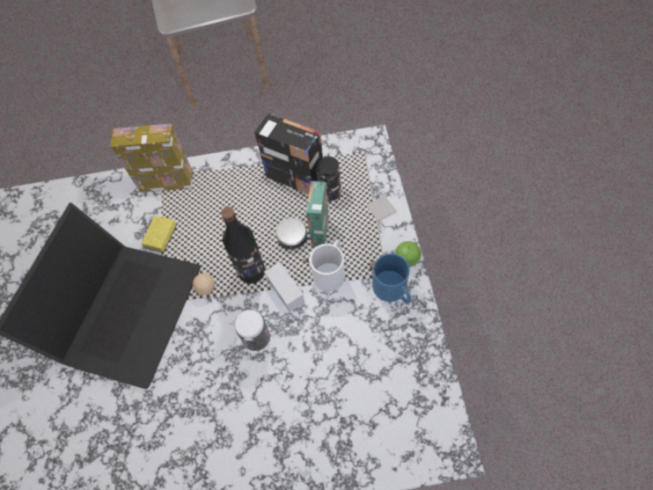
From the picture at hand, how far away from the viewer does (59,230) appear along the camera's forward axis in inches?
50.83

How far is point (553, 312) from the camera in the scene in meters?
2.096

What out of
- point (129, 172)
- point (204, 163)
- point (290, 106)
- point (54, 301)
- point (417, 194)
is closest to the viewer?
point (54, 301)

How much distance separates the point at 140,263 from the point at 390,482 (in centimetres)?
84.2

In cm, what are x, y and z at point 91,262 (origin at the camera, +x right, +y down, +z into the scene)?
(-60.6, 4.5, 138.1)

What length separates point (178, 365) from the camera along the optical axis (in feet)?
4.361

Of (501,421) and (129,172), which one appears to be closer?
(129,172)

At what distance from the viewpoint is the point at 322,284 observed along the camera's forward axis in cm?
136.3

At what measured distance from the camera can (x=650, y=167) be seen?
2385 mm

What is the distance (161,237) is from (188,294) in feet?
0.601

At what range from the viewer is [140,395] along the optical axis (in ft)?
4.263

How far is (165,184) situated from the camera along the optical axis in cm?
154.8

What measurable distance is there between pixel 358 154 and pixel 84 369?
3.097ft

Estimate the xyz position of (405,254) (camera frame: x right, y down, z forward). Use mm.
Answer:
(201, 24, 1373)

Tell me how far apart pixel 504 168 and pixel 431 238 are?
1.653 ft

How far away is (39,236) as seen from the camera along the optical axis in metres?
1.529

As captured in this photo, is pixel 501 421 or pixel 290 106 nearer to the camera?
pixel 501 421
